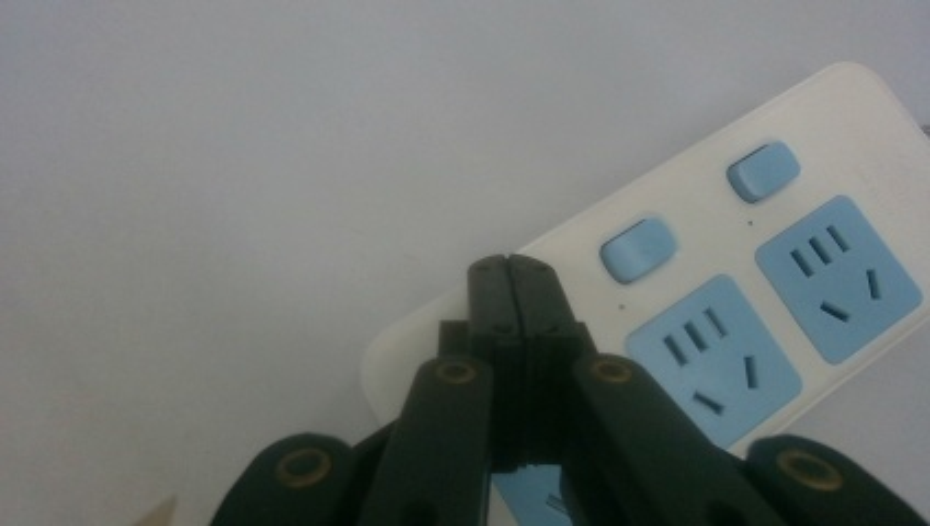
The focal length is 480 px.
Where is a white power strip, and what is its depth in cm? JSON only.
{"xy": [744, 268], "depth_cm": 12.0}
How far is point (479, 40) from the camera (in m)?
0.160
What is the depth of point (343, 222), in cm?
14.5
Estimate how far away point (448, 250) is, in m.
0.146
